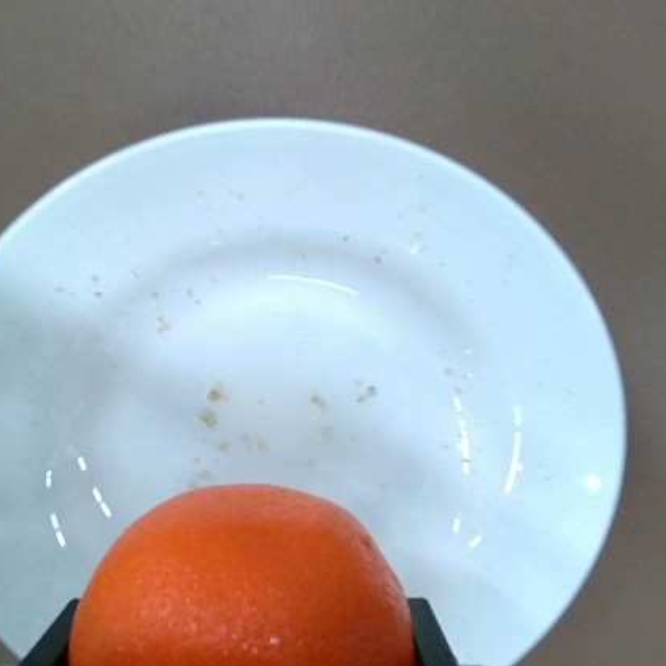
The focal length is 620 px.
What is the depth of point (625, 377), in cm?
22.6
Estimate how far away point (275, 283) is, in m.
0.204
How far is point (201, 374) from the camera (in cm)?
21.5
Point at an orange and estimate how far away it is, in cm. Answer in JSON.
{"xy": [242, 615], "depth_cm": 11.4}
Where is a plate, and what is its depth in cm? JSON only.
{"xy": [299, 302], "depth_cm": 20.7}
